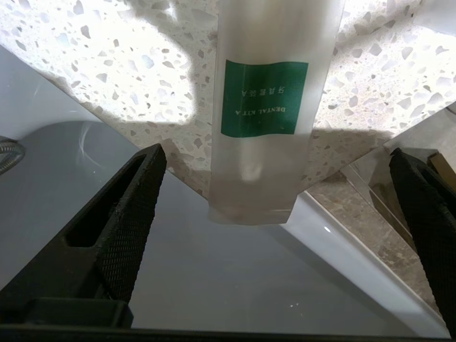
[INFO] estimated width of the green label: 3 centimeters
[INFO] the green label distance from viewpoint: 11 centimeters
